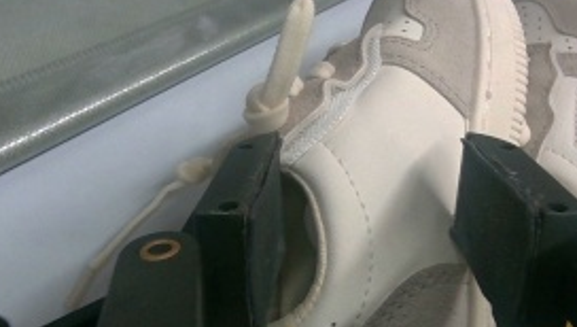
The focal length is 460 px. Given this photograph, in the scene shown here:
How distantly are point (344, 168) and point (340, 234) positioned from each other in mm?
15

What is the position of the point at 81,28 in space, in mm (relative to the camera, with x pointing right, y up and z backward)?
(-79, 52, -183)

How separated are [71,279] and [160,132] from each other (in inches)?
2.27

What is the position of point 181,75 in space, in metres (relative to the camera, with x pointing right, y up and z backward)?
(-0.042, 0.035, -0.185)

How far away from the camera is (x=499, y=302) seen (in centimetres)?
7.8

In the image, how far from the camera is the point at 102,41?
0.597 feet

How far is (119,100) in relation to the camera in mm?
169

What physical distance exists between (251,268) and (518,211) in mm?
44

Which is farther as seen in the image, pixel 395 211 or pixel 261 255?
pixel 395 211

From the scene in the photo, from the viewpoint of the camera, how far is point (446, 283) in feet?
0.31

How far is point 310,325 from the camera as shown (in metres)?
0.09

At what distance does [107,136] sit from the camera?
0.538 feet

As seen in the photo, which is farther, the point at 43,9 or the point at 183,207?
the point at 43,9

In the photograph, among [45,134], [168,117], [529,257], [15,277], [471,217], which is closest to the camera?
[529,257]

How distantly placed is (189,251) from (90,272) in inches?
3.27

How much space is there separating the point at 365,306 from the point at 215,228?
0.126 feet

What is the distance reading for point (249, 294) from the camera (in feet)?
0.24

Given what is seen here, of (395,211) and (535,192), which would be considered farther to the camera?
(395,211)

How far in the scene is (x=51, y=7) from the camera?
185mm

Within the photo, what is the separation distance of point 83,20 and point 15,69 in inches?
1.33

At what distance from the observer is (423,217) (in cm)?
10.1

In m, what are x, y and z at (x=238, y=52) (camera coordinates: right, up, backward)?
(-0.021, 0.048, -0.201)

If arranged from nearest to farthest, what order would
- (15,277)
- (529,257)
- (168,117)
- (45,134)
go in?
(529,257)
(15,277)
(45,134)
(168,117)
